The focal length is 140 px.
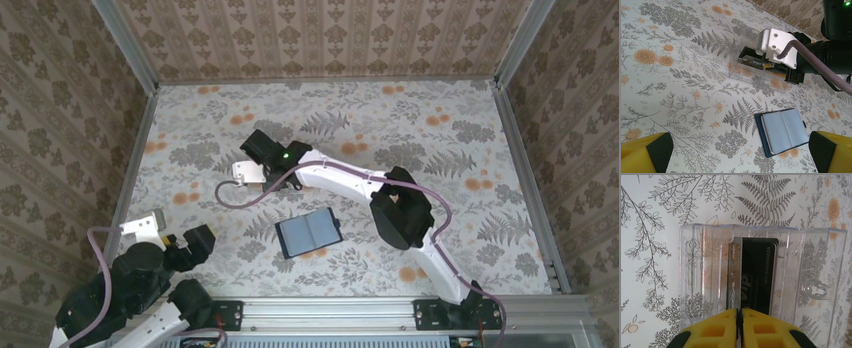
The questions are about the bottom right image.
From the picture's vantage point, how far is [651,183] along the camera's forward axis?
12.0 centimetres

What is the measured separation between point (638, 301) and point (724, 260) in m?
0.091

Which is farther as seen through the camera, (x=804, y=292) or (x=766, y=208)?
(x=804, y=292)

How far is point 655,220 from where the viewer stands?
12.5 cm

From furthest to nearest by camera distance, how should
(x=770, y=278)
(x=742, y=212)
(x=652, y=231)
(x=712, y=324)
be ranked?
(x=742, y=212), (x=652, y=231), (x=770, y=278), (x=712, y=324)

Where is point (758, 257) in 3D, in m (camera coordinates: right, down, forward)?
(0.016, -0.003, 0.107)

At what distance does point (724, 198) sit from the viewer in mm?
154

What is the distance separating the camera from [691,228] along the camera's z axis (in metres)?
0.142

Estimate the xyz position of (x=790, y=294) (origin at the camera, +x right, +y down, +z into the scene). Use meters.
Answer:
(0.089, 0.055, 0.235)

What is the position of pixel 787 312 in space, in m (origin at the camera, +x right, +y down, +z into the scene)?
(0.085, 0.087, 0.239)

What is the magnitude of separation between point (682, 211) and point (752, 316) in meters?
0.115

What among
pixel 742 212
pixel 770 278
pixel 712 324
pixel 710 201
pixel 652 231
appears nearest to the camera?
pixel 712 324

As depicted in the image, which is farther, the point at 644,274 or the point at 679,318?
the point at 679,318

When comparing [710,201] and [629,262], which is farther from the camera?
[710,201]

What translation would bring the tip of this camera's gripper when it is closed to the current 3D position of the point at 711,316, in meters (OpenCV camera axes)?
(-0.032, 0.030, 0.074)

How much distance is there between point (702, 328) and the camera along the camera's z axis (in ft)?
0.221

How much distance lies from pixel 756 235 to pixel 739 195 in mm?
53

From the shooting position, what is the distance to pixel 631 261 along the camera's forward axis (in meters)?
0.121

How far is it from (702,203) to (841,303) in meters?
0.387

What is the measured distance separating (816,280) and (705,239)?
22.6 cm

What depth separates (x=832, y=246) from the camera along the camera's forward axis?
27.7cm

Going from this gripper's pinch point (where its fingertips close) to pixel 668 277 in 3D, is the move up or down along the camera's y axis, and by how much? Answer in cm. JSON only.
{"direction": "up", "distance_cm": 2.0}

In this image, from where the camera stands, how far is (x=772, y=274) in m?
0.104

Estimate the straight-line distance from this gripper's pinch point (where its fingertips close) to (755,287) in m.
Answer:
0.026

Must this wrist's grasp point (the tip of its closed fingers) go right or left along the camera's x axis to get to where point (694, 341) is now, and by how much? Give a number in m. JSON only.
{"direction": "left", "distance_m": 0.019}

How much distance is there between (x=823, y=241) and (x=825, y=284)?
3.54 inches

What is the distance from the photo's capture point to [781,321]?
0.071 metres
